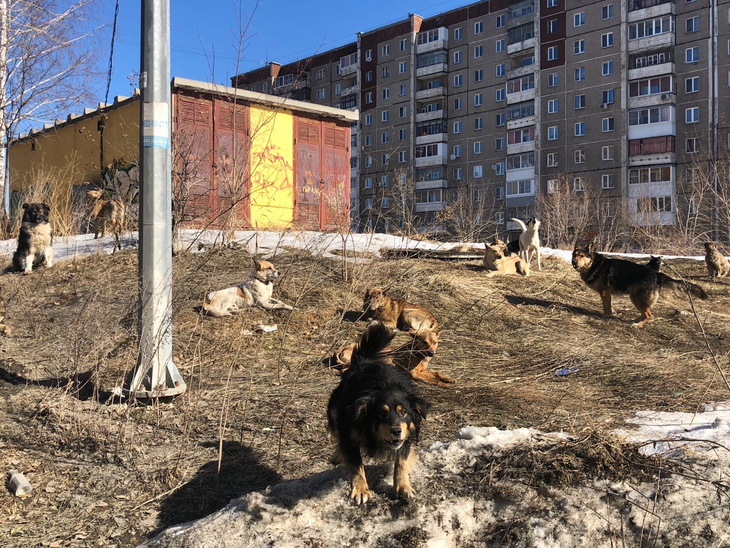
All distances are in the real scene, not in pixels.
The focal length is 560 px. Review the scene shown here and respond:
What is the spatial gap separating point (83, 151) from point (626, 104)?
38.2m

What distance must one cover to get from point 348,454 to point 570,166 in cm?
4624

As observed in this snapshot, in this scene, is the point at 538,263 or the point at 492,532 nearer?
the point at 492,532

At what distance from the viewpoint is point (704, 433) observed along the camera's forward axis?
131 inches

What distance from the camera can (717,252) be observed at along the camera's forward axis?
40.8 feet

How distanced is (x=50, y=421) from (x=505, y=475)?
3.52 meters

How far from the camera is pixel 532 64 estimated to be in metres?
47.5

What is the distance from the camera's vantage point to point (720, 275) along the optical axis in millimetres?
12615

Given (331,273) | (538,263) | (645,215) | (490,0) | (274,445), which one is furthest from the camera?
(490,0)

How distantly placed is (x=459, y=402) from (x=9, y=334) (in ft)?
19.4

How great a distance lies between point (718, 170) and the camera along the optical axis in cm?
2076

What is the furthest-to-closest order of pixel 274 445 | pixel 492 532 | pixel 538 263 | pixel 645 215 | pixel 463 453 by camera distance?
pixel 645 215 > pixel 538 263 > pixel 274 445 > pixel 463 453 > pixel 492 532

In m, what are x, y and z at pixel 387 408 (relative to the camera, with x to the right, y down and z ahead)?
(0.11, 0.66, 2.76)

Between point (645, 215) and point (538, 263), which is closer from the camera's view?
point (538, 263)

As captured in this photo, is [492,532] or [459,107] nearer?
[492,532]

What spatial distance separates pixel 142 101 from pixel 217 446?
3175 millimetres

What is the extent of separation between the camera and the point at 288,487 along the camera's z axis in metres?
3.09

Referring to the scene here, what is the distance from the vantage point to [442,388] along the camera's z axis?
5.46 m

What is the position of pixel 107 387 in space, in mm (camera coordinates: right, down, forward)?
(-2422, 1066, 5236)

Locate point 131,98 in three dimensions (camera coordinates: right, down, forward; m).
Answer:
(-7.69, -5.76, 18.13)

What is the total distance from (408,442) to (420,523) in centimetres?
37

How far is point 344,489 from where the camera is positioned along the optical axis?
2960 millimetres

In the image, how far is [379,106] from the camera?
56.8 meters
